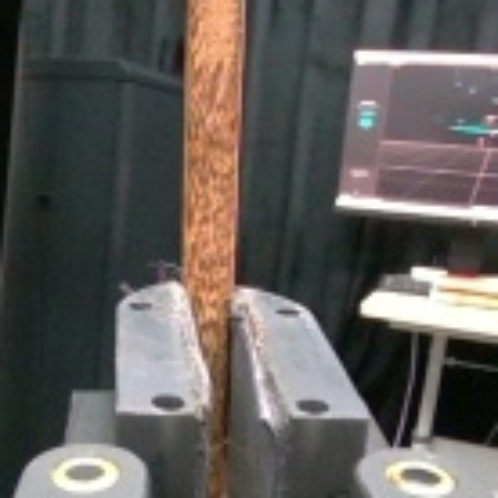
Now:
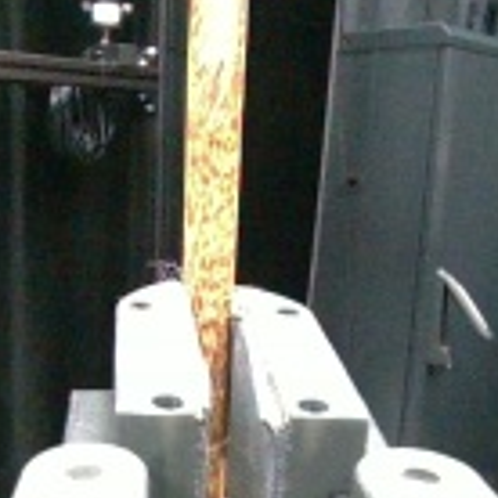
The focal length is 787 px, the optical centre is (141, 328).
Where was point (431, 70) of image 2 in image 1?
[116, 101]
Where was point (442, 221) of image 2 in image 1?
[124, 241]
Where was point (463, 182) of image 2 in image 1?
[144, 205]
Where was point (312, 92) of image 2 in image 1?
out of view
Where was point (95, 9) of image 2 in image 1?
out of view
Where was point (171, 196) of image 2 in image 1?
out of view
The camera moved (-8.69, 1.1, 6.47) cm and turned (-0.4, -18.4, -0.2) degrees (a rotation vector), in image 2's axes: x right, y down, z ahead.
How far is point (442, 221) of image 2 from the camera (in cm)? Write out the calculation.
In image 1: (124, 241)
Lens distortion: small
Without the rotation = (124, 241) rotated by (0.4, 18.4, 0.2) degrees = (384, 232)
Parallax in x = 384 - 442 = -58 px
Pixels from centre = 384 - 141 = 243 px
Depth = (focal length * move right - pixels from centre * move ahead) / parallax = (787 * (-8.69) - 243 * 6.47) / (-58) = (-6839.03 - 1572.21) / (-58) = -8411.24 / (-58) = 145.0 cm
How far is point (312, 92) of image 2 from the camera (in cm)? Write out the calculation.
In image 1: out of view, so can't triangulate
Depth by eye ~ 131.0 cm
